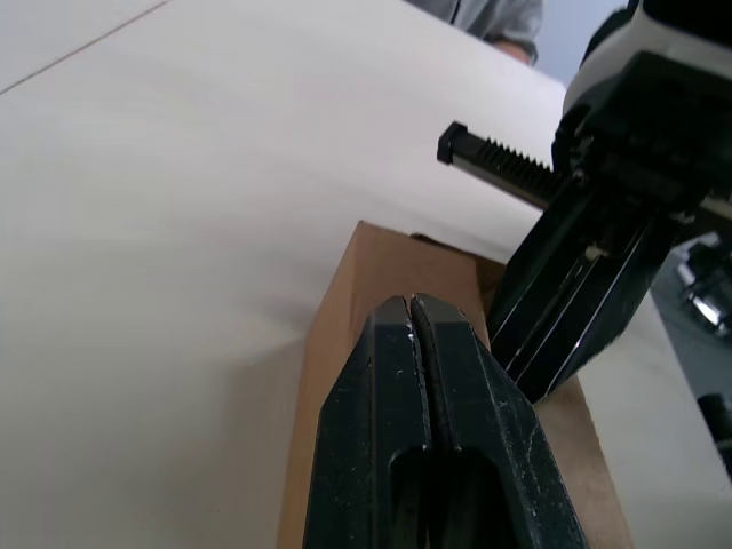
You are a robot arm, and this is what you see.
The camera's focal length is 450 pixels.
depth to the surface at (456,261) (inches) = 5
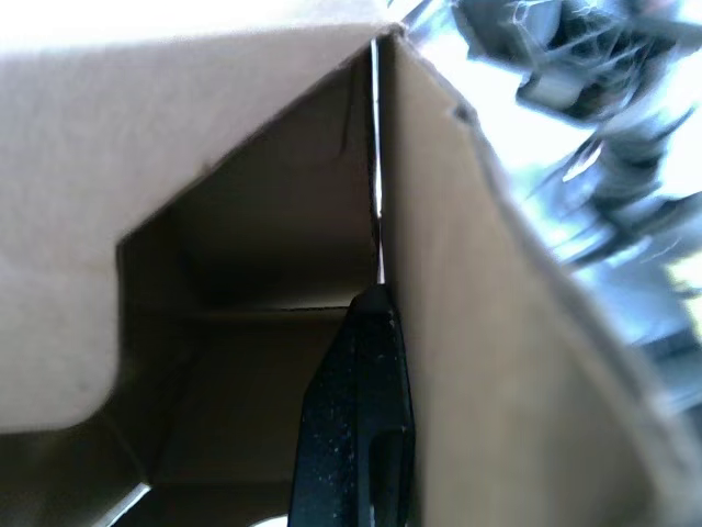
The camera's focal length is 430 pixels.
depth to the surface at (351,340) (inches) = 3
